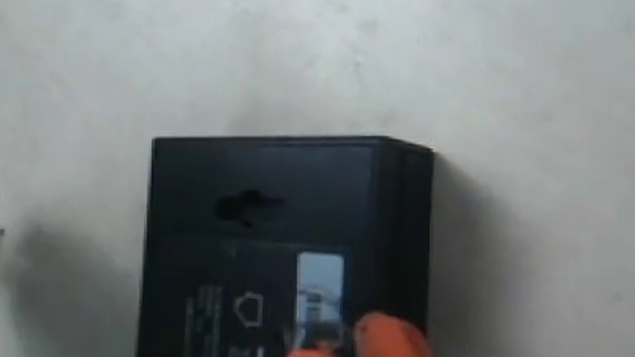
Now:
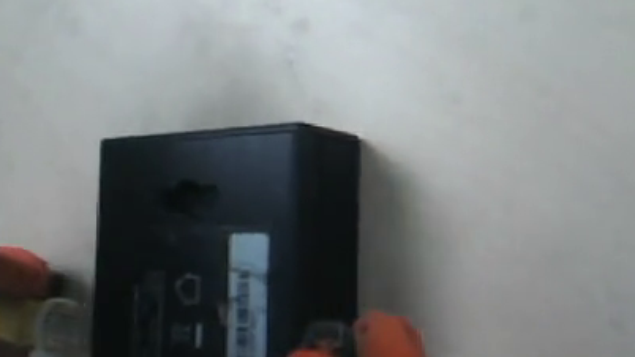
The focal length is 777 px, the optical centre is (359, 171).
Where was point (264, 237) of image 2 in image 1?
[338, 259]
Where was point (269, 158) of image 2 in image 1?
[345, 173]
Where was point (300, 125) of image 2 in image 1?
[382, 139]
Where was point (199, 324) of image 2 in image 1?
[261, 349]
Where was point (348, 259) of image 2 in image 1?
[421, 284]
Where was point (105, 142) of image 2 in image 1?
[157, 141]
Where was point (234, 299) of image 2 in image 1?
[301, 324]
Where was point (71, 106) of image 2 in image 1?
[108, 98]
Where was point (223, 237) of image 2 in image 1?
[291, 256]
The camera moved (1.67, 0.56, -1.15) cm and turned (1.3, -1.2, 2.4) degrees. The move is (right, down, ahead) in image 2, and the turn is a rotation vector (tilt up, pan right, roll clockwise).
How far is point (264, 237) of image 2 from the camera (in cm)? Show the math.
Same point in image 1: (338, 259)
Lens distortion: small
Without the rotation = (338, 259) rotated by (-1.3, 1.2, -2.4) degrees = (358, 277)
Parallax in x = 358 − 264 = 94 px
Pixels from centre = 358 − 359 = -1 px
Depth = (focal length × move right − pixels from centre × move ahead) / parallax = (777 × 1.67 − (-1) × (-1.15)) / 94 = (1297.59 − 1.15) / 94 = 1296.44 / 94 = 13.8 cm
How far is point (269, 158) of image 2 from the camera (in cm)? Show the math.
Same point in image 1: (345, 173)
Lens distortion: small
Without the rotation = (345, 173) rotated by (-1.3, 1.2, -2.4) degrees = (362, 191)
Parallax in x = 362 − 269 = 93 px
Pixels from centre = 362 − 359 = 3 px
Depth = (focal length × move right − pixels from centre × move ahead) / parallax = (777 × 1.67 − 3 × (-1.15)) / 93 = (1297.59 − (-3.45)) / 93 = 1301.04 / 93 = 14.0 cm
